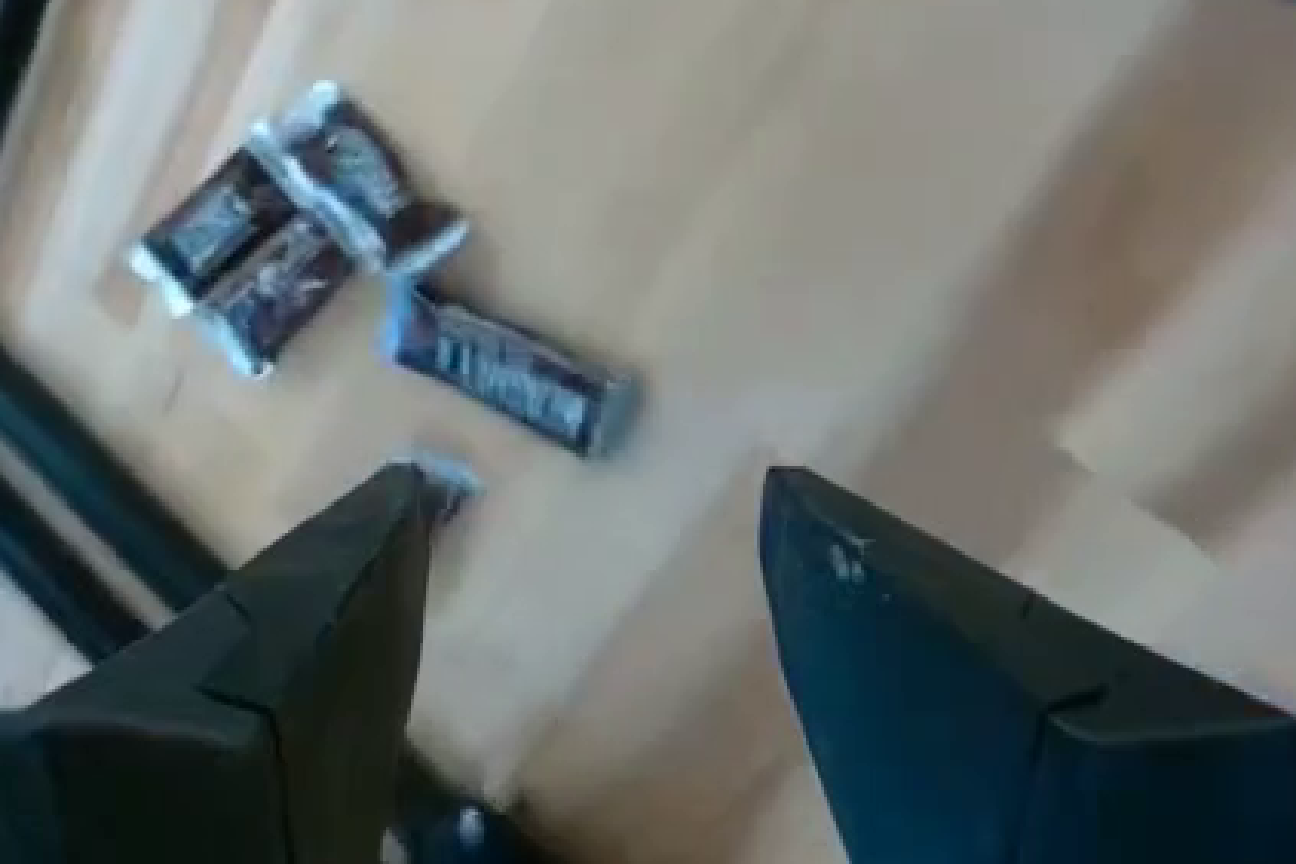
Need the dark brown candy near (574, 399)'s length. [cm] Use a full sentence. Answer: At its longest, the dark brown candy near (574, 399) measures roughly 8.2 centimeters.
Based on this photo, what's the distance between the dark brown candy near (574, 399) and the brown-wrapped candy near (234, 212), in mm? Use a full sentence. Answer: A straight line from the dark brown candy near (574, 399) to the brown-wrapped candy near (234, 212) would be 136 millimeters long.
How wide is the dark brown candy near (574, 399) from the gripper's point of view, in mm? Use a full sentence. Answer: The dark brown candy near (574, 399) is roughly 25 millimeters across.
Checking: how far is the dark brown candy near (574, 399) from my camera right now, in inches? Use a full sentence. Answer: In this image, the depth of the dark brown candy near (574, 399) is roughly 11.7 inches.
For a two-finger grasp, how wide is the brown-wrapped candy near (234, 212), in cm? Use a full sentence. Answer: Width-wise, the brown-wrapped candy near (234, 212) comes in at 3.0 centimeters.
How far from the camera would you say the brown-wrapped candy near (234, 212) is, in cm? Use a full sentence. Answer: Relative to the camera, the brown-wrapped candy near (234, 212) sits at a depth of 34.0 centimeters.
